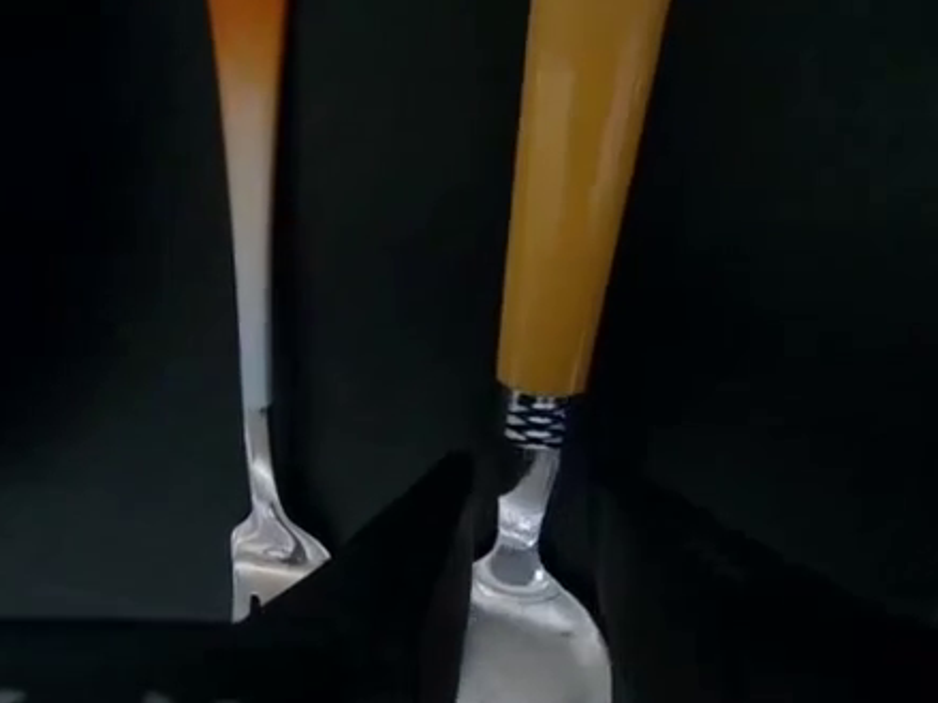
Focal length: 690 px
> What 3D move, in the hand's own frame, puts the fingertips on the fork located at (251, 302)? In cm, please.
left 5 cm, then up 3 cm, then forward 1 cm
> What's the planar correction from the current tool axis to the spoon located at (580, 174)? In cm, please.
right 0 cm, then up 5 cm
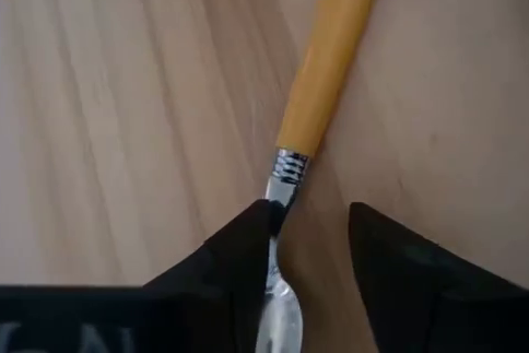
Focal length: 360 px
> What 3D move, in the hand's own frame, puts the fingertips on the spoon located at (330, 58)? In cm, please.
right 0 cm, then up 5 cm, then forward 2 cm
